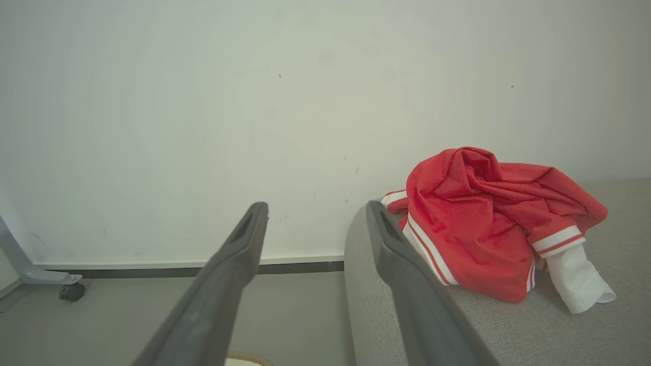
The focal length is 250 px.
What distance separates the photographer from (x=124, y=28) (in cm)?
54.8

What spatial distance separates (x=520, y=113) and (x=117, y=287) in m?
1.320

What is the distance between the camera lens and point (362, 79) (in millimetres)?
584

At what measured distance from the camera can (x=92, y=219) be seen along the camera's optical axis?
76.7 cm

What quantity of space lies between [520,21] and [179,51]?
77.1 centimetres

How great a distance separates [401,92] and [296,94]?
251 millimetres

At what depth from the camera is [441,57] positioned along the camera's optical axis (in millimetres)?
561

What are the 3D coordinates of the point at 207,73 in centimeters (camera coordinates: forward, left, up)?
(58.7, 27.4, 29.8)

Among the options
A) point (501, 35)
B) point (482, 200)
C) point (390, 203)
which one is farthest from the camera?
point (501, 35)

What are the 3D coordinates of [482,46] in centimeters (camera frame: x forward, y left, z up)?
(54.7, -36.0, 34.5)

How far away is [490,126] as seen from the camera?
61.9 centimetres

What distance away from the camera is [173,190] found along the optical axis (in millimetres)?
718

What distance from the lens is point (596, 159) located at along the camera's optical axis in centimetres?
64.5

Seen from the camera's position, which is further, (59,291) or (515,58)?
(59,291)

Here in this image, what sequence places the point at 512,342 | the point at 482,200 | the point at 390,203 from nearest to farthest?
the point at 512,342 < the point at 482,200 < the point at 390,203

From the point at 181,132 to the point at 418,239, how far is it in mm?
638

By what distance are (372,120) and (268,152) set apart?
0.924ft

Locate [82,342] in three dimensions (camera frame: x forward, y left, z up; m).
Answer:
(0.643, 0.660, -0.395)

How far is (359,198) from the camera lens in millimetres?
712

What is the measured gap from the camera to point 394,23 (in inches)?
21.06

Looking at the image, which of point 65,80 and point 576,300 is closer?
point 576,300

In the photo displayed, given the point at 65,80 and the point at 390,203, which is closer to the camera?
the point at 390,203

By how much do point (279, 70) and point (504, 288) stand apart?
590 mm
